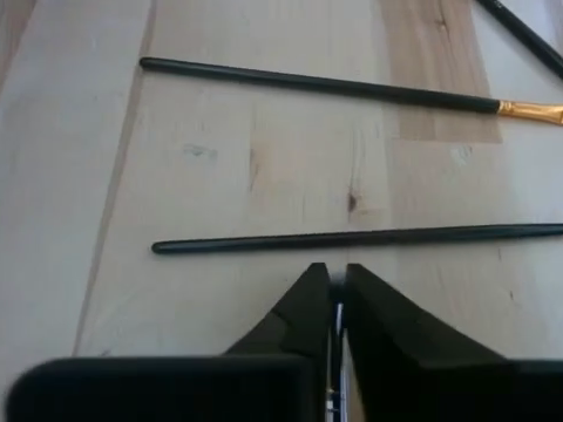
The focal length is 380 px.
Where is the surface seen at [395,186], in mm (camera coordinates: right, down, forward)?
(38, -8, 123)

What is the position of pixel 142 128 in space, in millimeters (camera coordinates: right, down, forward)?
(-46, -28, 130)

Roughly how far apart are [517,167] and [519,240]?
28mm

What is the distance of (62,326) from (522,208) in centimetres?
14.4

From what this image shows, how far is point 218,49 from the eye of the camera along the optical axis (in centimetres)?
14.4

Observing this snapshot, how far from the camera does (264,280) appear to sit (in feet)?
0.36

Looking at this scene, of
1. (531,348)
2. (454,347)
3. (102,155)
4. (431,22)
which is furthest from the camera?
(431,22)

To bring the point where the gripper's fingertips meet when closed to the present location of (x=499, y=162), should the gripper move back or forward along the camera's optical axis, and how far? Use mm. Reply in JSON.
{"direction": "forward", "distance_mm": 19}

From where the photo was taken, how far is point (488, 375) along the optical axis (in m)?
0.04

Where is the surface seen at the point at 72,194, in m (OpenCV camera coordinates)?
(-0.064, -0.005, 0.121)

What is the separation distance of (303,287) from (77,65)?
11.7 centimetres

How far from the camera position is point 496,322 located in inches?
4.18

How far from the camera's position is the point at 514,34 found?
151 millimetres

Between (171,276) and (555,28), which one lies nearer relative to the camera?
(171,276)

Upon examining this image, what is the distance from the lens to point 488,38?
150 mm

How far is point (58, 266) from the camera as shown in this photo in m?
0.11

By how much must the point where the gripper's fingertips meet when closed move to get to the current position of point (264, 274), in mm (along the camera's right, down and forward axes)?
(-23, -2, 3)

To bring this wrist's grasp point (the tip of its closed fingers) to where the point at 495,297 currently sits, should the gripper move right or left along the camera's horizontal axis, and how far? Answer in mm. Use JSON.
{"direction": "right", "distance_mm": 46}

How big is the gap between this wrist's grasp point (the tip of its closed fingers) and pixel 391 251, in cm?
1.9

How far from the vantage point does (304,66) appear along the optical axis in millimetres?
142

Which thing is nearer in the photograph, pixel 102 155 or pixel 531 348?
pixel 531 348

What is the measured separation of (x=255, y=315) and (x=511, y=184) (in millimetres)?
96

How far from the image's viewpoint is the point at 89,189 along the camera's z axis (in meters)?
0.12

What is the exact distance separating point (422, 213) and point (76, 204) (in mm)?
108

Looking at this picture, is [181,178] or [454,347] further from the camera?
[181,178]

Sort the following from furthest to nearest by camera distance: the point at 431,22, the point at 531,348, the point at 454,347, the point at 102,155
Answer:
the point at 431,22
the point at 102,155
the point at 531,348
the point at 454,347

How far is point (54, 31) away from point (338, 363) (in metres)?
0.15
